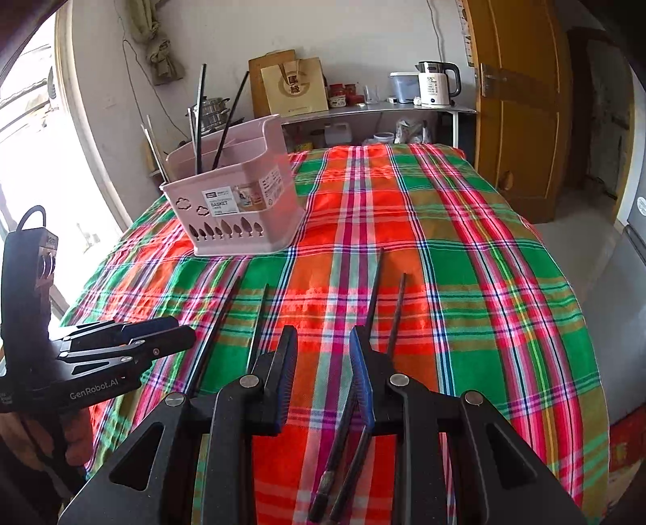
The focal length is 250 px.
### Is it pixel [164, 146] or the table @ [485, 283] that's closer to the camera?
The table @ [485, 283] is closest.

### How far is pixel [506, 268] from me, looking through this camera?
I'd say 0.189 m.

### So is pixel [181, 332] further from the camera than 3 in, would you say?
yes

